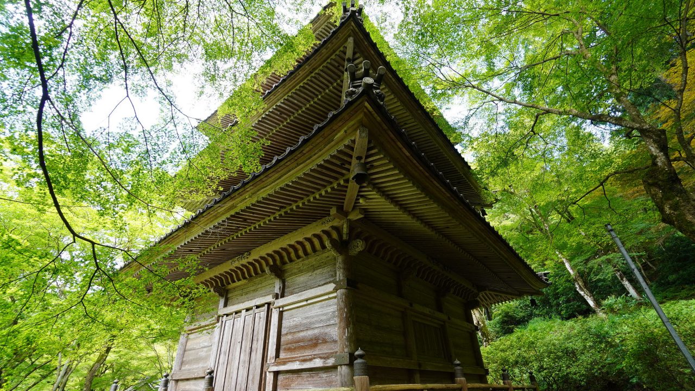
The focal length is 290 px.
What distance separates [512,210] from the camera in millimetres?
16172

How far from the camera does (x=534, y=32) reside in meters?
10.2

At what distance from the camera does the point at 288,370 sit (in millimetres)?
4766

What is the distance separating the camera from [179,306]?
613 cm

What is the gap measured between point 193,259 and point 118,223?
1.63 m

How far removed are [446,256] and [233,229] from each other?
451 cm

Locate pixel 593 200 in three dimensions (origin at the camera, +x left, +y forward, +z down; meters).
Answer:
(-11.22, 13.15, 0.23)

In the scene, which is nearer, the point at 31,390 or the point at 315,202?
the point at 315,202

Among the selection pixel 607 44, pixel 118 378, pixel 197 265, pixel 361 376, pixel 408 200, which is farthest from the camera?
pixel 118 378

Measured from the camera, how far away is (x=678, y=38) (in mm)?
7004

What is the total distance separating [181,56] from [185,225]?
302cm

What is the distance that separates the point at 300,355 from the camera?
4711 mm

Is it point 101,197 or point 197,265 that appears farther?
point 197,265

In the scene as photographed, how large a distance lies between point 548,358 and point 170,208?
1349 cm

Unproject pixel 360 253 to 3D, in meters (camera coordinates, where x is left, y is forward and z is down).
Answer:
(-0.23, 5.23, 1.06)

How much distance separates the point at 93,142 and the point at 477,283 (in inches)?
371

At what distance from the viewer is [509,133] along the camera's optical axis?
10.5 meters

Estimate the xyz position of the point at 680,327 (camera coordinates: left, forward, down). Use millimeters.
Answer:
(-9701, 8406, 3850)

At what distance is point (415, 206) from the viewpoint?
4488 mm

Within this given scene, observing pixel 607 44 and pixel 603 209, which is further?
pixel 603 209

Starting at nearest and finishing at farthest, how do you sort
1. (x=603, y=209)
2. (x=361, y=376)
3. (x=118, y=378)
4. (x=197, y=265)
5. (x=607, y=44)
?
(x=361, y=376) → (x=197, y=265) → (x=607, y=44) → (x=603, y=209) → (x=118, y=378)

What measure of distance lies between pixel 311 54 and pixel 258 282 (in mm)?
5117

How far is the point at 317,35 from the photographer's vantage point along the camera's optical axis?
8.53 meters
